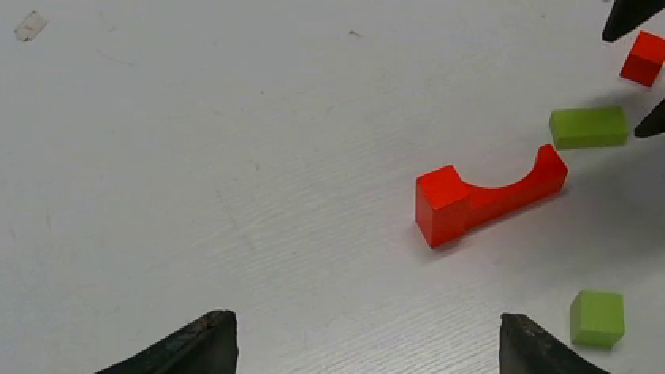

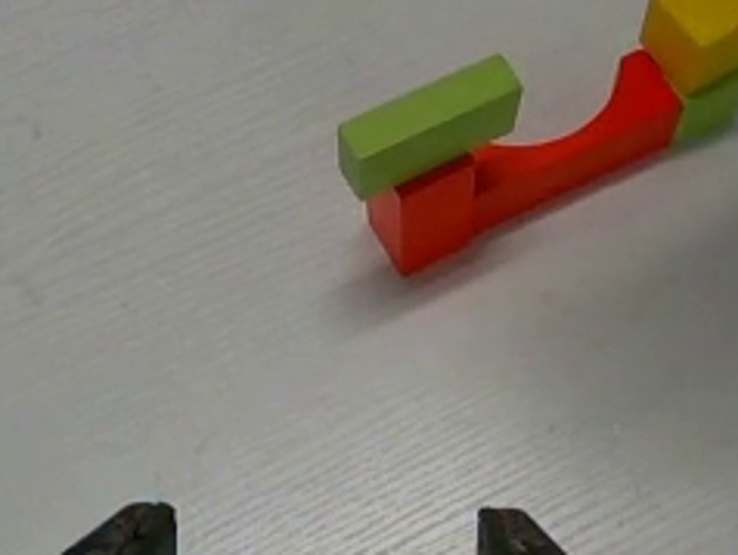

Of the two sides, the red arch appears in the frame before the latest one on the right.
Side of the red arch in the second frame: right.
